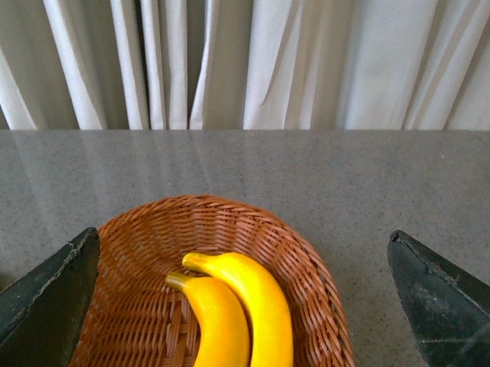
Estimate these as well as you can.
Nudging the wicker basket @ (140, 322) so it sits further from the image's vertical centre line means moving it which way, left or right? left
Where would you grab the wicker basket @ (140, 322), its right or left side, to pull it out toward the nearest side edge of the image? left
